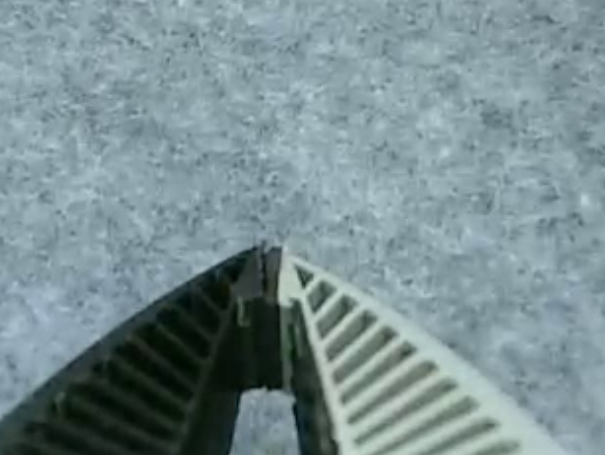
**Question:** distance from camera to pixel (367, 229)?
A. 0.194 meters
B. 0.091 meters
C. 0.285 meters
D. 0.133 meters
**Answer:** D

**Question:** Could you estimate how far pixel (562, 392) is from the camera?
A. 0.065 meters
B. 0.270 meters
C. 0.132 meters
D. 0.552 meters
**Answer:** C

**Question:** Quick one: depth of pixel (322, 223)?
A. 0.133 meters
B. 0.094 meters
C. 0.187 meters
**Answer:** A

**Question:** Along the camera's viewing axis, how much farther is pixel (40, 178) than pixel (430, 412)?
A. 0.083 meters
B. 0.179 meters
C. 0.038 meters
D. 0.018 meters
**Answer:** C

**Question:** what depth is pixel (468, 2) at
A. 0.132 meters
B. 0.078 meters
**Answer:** A

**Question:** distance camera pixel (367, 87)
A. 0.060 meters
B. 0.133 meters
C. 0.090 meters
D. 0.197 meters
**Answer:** B

